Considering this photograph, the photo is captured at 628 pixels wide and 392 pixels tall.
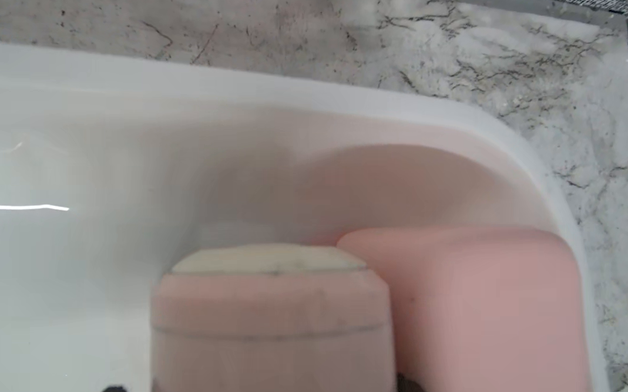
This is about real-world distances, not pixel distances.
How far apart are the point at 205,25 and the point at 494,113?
6.58 inches

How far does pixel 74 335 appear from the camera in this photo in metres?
0.128

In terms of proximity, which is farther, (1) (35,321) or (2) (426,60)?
(2) (426,60)

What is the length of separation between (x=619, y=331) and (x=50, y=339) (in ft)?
0.983

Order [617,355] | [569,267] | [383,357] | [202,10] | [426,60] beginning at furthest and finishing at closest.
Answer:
[617,355]
[426,60]
[202,10]
[569,267]
[383,357]

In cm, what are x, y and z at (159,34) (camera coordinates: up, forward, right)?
(6.4, 15.8, -6.6)

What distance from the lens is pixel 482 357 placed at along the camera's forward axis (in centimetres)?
10.1

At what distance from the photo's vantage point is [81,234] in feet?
0.434

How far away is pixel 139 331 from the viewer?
0.453ft

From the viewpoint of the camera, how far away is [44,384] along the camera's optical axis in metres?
0.122

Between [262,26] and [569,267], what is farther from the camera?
[262,26]

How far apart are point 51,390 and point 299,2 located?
7.21 inches

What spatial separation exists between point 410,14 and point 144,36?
141mm

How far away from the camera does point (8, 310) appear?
0.393ft

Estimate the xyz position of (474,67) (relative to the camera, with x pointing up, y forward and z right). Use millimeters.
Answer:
(68, 237, 89)

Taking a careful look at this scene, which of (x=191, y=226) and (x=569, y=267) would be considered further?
(x=191, y=226)

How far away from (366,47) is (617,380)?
0.743ft

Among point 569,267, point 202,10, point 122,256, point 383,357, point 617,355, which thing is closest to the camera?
point 383,357

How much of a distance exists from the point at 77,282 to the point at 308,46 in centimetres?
13.8

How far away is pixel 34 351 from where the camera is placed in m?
0.122

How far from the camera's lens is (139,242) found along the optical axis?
0.463ft

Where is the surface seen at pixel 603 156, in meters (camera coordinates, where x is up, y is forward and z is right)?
(0.023, 0.276, 0.178)

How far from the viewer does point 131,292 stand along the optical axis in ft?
0.453
